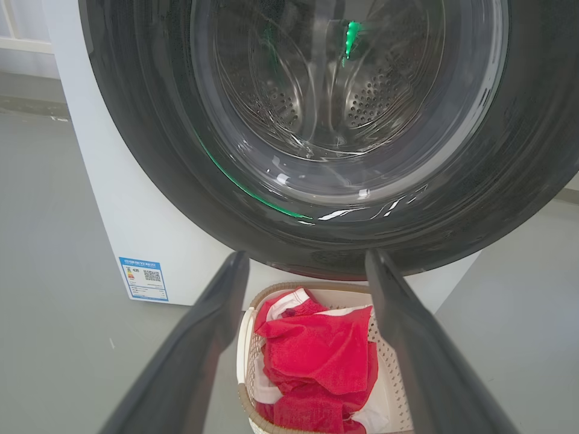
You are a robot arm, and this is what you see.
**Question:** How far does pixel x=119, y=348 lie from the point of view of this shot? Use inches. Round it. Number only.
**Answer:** 20

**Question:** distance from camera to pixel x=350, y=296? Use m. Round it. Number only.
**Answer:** 0.53

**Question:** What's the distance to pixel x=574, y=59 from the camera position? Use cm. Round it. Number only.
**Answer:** 28

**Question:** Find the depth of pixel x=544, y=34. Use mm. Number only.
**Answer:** 283

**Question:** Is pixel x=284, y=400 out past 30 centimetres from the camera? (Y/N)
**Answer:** Y

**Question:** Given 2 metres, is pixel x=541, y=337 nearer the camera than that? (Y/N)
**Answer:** Y

